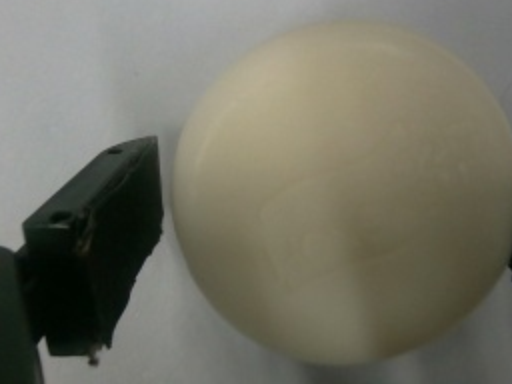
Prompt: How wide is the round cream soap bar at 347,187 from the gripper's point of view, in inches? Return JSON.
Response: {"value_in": 2.3}

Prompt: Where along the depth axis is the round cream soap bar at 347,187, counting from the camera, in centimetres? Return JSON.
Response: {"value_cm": 7.5}

